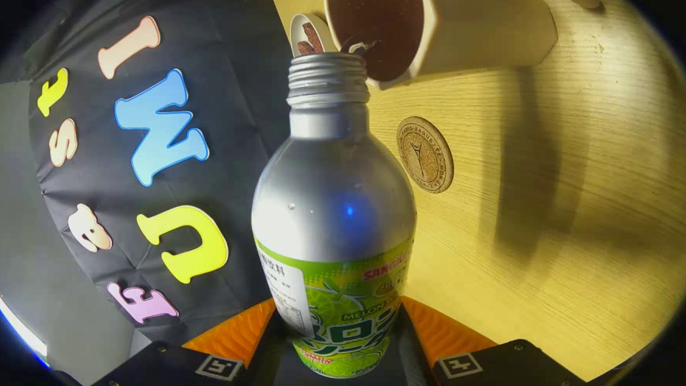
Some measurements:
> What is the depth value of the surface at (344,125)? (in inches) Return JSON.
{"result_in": 3.3}
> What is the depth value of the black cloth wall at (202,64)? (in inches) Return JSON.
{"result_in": 23.8}
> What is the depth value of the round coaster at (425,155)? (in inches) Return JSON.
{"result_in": 11.1}
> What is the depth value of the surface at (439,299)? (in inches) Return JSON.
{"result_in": 17.2}
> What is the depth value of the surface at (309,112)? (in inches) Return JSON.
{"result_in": 3.2}
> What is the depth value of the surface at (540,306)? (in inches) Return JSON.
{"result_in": 7.0}
